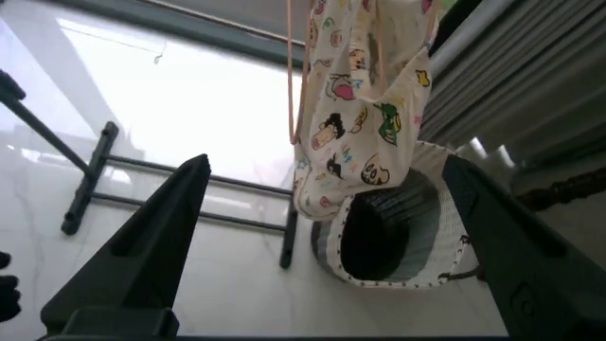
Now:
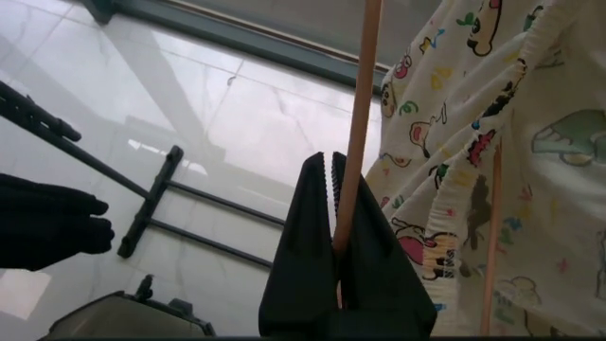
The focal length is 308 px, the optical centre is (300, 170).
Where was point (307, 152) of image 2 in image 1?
[240, 118]
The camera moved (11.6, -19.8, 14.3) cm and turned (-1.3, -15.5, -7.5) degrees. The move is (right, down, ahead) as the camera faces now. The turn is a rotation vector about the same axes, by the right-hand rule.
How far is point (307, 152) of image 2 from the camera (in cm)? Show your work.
In image 1: (240, 118)
Lens distortion: small
Without the rotation = (240, 118) rotated by (1.3, 15.5, 7.5) degrees = (331, 110)
Shift in y = 110 - 152 = -42 px
Pixels from centre = 110 - 170 = -60 px
Depth = (focal length * move down - pixels from centre * move ahead) / shift = (308 * (-19.8) - (-60) * 14.3) / (-42) = (-6098.4 - (-858)) / (-42) = -5240.4 / (-42) = 124.8 cm
